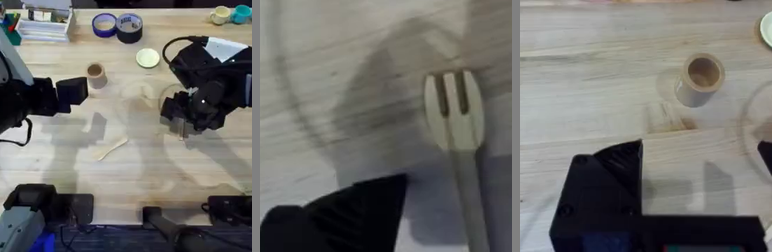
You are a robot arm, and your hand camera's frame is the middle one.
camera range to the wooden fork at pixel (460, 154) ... 19.2 centimetres
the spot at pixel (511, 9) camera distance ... 16.7 centimetres
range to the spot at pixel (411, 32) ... 18.0 centimetres
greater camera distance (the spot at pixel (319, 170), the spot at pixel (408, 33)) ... the spot at pixel (319, 170)
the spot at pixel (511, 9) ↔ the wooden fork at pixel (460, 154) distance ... 6.6 centimetres
